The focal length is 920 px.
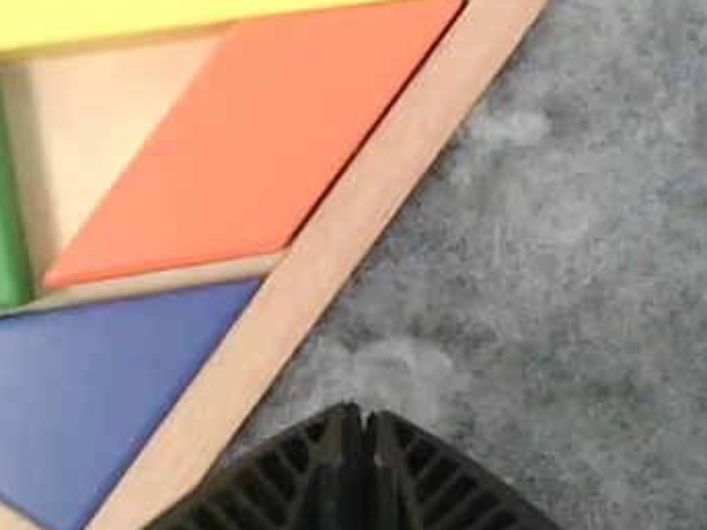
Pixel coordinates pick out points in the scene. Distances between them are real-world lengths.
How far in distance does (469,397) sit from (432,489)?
42 mm

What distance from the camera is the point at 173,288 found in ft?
0.48

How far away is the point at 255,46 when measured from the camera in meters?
0.14

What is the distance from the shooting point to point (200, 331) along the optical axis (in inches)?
5.71

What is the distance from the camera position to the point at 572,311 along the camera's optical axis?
6.19 inches

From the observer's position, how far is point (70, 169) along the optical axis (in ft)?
0.49

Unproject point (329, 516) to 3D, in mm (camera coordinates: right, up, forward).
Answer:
(-3, -32, 118)

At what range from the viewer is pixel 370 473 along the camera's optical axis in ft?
0.40

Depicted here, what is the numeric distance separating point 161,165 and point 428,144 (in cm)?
4.1

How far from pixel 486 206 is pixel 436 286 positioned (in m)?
0.02

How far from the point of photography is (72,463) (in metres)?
0.14

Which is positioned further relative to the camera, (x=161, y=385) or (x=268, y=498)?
(x=161, y=385)

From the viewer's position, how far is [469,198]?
0.510 feet

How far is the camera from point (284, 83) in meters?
0.15

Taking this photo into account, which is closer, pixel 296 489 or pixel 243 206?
pixel 296 489

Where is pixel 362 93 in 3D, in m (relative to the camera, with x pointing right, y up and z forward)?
(0.002, 0.027, 0.146)

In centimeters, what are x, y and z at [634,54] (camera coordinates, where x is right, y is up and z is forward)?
(4.8, 3.6, 15.7)

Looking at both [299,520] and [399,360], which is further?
[399,360]

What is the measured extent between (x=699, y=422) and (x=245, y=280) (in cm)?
8.3

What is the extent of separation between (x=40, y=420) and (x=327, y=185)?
0.183 feet

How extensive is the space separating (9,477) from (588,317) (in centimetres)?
9.6
